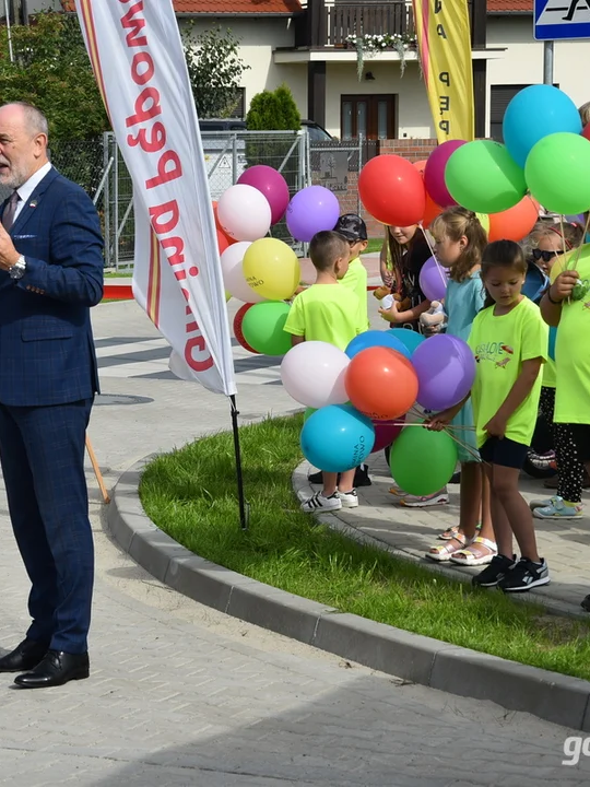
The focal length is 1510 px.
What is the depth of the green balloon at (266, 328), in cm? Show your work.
Edges: (266, 301), (266, 355)
Actual span ≈ 29.8 cm
Span in the image = 355 − 301 = 54 px
Distance = focal length × actual span ÷ span in the image = 1510 × 29.8 ÷ 54 = 833.3 cm
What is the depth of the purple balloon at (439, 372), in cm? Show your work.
Edges: (442, 333), (442, 411)
Actual span ≈ 34.7 cm
Span in the image = 411 − 333 = 78 px
Distance = focal length × actual span ÷ span in the image = 1510 × 34.7 ÷ 78 = 671.8 cm
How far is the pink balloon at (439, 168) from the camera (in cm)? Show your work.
Edges: (452, 140), (442, 208)
Actual span ≈ 33.2 cm
Span in the image = √((452 − 442)² + (208 − 140)²) = 69 px
Distance = focal length × actual span ÷ span in the image = 1510 × 33.2 ÷ 69 = 726.6 cm
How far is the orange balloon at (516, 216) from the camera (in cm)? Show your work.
Edges: (488, 235), (539, 208)
Actual span ≈ 29.5 cm
Span in the image = √((539 − 488)² + (235 − 208)²) = 58 px
Distance = focal length × actual span ÷ span in the image = 1510 × 29.5 ÷ 58 = 768.0 cm
